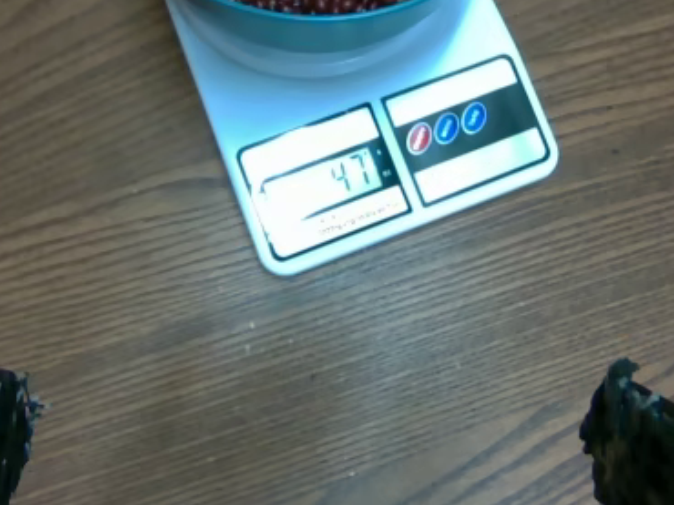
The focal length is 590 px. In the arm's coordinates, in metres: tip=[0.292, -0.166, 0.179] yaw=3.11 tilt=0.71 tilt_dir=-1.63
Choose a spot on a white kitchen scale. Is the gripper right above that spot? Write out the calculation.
White kitchen scale: pixel (374, 137)
Going straight down, the gripper lands at: (305, 370)
Offset right in the image ≈ 0.032 m
Offset up in the image ≈ 0.106 m
Image right, in the arm's axes = (cos(yaw), sin(yaw)) = (cos(3.11), sin(3.11)) = (-1.000, 0.032)
Image up, in the arm's axes = (-sin(yaw), cos(yaw)) = (-0.032, -1.000)
Move = offset right × image right + offset up × image up = 0.032 × (-1.000, 0.032) + 0.106 × (-0.032, -1.000) = (-0.035, -0.105) m
New position = tip + move = (0.292, -0.166) + (-0.035, -0.105) = (0.257, -0.271) m
Distance to move = √((-0.035)² + (-0.105)²) = 0.111 m
Lined up (within 0.02 m)? 0.111 ≥ 0.02, so no
